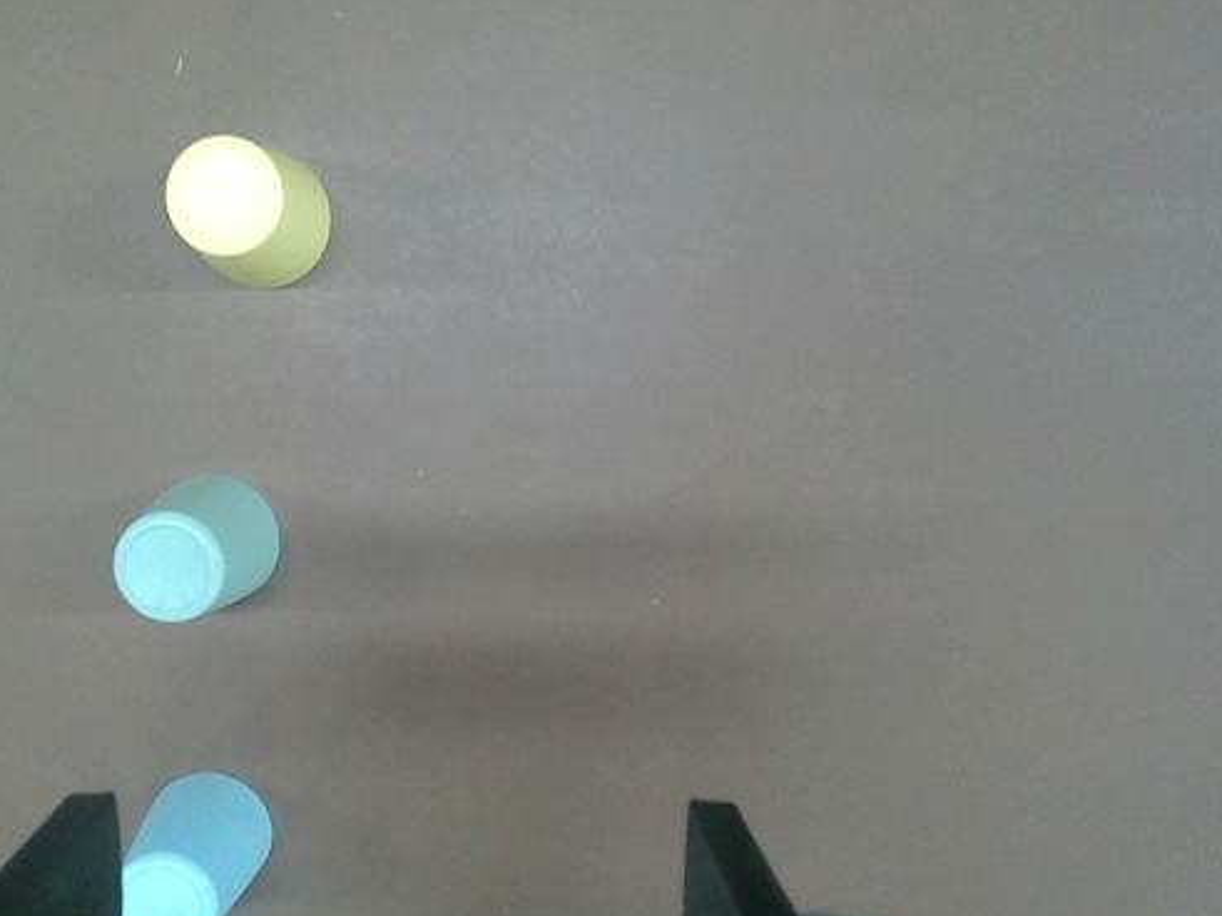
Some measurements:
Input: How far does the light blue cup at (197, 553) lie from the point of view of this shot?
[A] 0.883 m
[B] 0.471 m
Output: B
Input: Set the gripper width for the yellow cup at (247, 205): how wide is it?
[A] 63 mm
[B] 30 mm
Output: A
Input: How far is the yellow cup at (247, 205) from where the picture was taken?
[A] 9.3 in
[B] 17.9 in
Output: B
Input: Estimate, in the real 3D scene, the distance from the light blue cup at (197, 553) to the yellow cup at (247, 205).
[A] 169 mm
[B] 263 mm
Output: A
